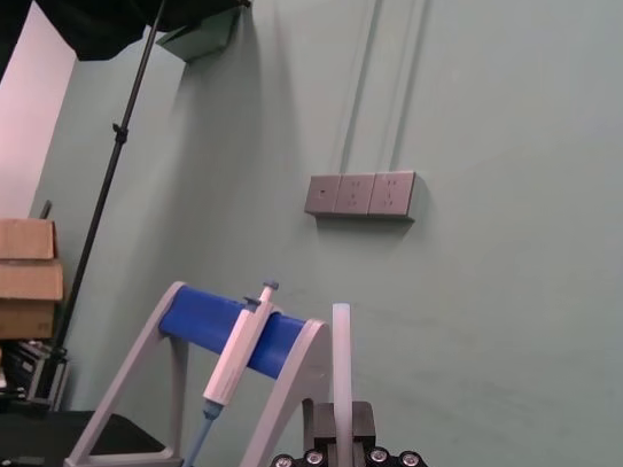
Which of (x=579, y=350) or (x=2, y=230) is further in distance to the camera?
(x=2, y=230)

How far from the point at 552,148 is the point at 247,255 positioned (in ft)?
2.391

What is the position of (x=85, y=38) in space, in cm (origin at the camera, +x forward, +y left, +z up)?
(121.4, 59.8, 51.6)

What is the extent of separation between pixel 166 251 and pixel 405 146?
857 mm

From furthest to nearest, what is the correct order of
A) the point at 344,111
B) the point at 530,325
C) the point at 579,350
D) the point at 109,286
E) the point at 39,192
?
1. the point at 39,192
2. the point at 109,286
3. the point at 344,111
4. the point at 530,325
5. the point at 579,350

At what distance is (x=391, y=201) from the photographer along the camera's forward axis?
85.8 centimetres

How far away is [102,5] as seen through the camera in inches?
47.17

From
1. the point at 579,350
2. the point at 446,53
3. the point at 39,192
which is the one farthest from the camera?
the point at 39,192

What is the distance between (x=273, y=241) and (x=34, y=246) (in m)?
1.156

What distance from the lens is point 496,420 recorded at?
67.6 centimetres

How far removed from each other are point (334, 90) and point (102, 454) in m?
0.883

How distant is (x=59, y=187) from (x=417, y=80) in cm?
199.7

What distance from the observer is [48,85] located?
2.493m

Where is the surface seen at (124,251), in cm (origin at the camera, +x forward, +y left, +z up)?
(162.5, 67.2, -6.7)

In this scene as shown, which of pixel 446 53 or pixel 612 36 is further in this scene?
pixel 446 53

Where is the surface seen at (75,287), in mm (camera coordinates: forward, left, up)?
(1140, 599, -137)

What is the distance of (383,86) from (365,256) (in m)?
0.378

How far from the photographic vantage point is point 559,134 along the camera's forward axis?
2.384 feet

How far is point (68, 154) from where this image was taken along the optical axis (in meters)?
2.295

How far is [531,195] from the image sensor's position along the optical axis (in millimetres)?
731

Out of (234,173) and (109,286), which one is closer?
(234,173)

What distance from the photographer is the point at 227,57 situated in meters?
1.470

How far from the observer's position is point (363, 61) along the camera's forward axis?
3.466 ft
